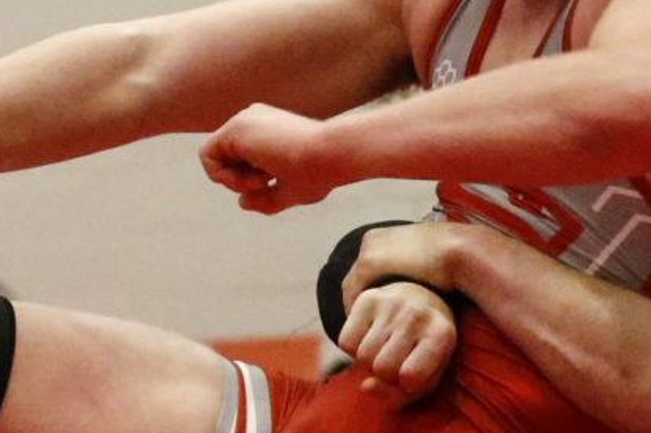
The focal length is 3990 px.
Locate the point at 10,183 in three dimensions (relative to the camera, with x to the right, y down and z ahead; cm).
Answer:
(-128, -13, 1625)

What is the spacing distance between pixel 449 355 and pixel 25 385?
0.42 meters

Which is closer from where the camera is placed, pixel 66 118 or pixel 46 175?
pixel 66 118

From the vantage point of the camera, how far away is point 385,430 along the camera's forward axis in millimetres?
3903

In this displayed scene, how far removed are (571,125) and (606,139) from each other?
3 cm

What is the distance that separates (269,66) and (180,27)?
12 centimetres

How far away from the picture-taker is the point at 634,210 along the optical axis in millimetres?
3990

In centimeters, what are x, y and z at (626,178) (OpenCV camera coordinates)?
(29, -4, 389)

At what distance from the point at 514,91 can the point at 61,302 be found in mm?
12512

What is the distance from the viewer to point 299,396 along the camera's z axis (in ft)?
13.6

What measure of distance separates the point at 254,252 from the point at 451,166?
11994mm

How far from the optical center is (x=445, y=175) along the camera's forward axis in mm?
3512

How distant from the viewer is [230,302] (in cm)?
1544

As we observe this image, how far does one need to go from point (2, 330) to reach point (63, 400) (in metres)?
0.09

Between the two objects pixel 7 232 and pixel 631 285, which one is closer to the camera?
pixel 631 285

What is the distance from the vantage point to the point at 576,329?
3845 mm

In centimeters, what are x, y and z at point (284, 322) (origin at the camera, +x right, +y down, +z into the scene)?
(-16, 41, 1533)

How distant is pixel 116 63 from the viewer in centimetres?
446

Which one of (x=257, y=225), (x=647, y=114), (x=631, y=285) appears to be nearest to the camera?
(x=647, y=114)

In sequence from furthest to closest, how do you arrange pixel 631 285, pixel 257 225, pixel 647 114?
pixel 257 225 > pixel 631 285 > pixel 647 114

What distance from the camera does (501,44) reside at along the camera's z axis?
14.0 ft

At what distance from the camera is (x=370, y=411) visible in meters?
3.95

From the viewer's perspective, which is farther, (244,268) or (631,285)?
(244,268)
